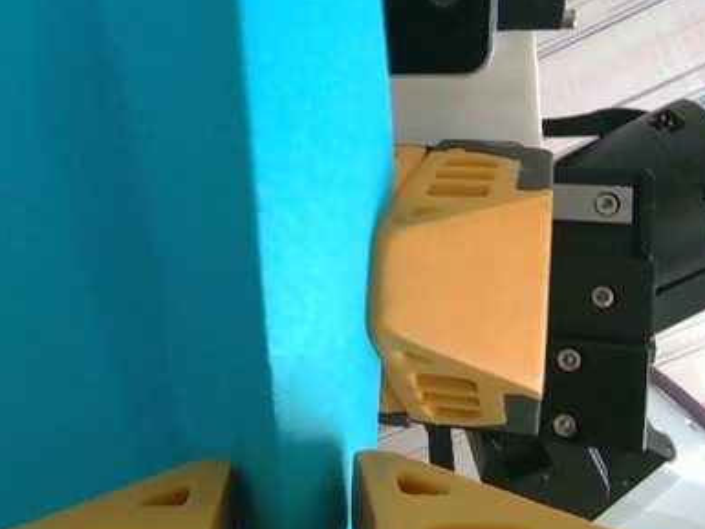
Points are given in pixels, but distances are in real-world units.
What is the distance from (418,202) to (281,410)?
4.6cm

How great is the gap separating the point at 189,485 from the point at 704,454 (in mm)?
308

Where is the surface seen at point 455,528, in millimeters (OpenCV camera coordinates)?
(10, 26, 74)

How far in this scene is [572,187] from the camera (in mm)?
183

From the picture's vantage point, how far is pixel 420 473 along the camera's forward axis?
86mm

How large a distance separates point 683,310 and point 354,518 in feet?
0.681

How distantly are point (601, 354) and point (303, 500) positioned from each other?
10.4 cm

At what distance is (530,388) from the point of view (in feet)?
0.385

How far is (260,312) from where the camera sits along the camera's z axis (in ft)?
0.272

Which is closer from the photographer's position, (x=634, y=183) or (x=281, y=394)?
(x=281, y=394)

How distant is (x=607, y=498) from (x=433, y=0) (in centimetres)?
20.0

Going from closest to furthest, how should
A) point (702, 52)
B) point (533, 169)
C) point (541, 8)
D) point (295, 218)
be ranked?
point (295, 218)
point (533, 169)
point (541, 8)
point (702, 52)

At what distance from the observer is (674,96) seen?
67.2 centimetres

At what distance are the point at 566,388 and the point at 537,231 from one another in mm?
68

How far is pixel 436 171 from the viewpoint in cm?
13.7

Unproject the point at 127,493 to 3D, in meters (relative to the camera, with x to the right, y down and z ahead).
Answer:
(-0.025, 0.026, 0.080)

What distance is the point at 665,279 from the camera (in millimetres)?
249

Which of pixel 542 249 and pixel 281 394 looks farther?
pixel 542 249

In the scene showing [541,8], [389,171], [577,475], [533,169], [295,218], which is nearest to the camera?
[295,218]

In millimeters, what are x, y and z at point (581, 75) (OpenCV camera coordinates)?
(213, -177, 681)

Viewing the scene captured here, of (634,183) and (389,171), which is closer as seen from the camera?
(389,171)

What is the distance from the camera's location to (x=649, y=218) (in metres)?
0.179

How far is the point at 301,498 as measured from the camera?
8.8cm
